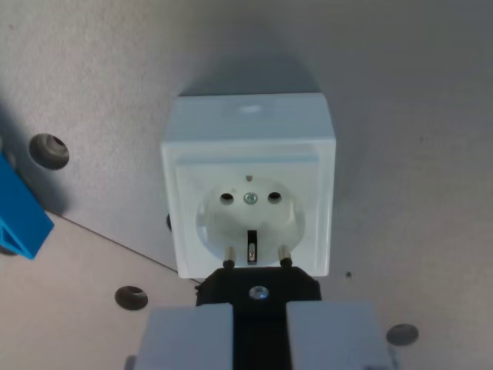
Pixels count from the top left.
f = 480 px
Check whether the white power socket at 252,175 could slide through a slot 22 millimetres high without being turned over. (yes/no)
no
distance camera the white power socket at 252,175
163 millimetres, roughly.
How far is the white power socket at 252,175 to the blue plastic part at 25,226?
Roughly 110 millimetres.
